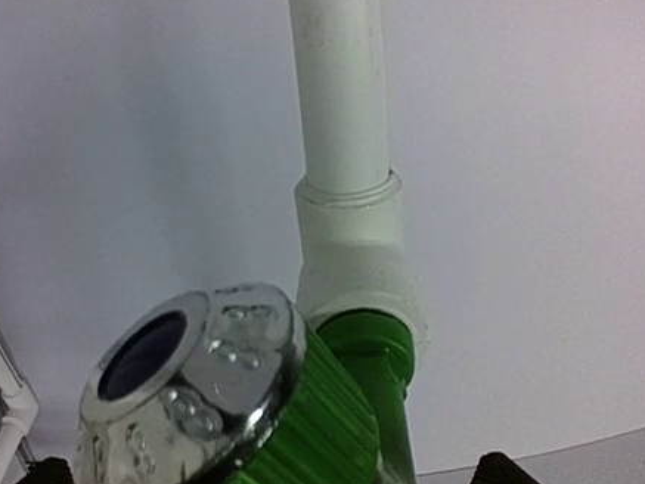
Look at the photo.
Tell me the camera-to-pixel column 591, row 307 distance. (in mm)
490
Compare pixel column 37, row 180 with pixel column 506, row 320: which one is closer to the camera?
pixel column 37, row 180
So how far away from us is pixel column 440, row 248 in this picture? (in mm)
456
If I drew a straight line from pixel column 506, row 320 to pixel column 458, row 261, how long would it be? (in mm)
90
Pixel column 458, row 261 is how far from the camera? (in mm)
462
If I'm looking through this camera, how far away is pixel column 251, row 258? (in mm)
452
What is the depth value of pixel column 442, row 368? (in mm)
505
